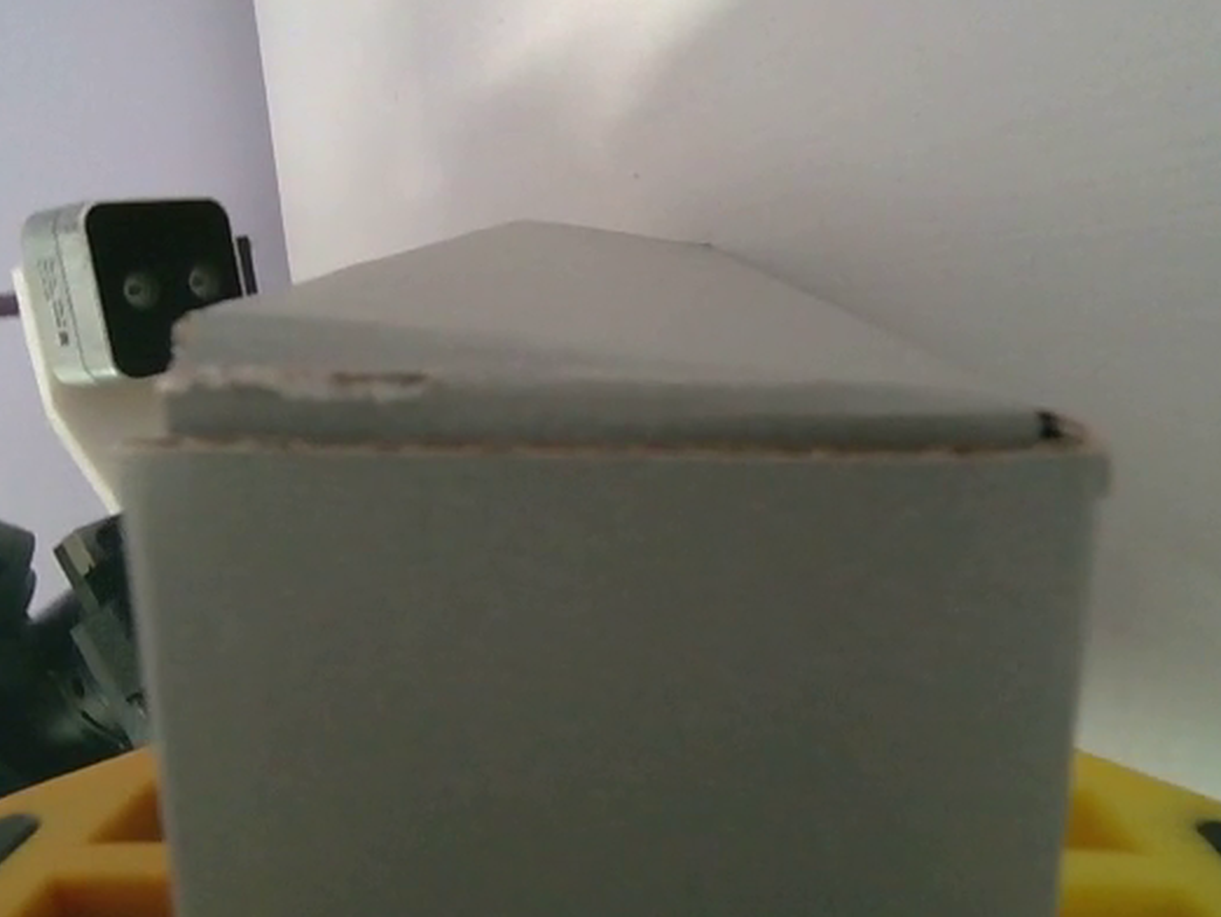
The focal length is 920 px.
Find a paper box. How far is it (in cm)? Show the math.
Pixel: (606, 667)
Edge pixels: (134, 584), (1088, 584)
Size in pixels = 1088 − 134 = 954 px
Physical size ≈ 5.0 cm
Depth = focal length × physical size ÷ size in pixels = 920 × 5.0 ÷ 954 = 4.8 cm
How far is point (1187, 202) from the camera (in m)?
0.105
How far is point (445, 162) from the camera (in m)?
0.333
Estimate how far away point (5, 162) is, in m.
0.576
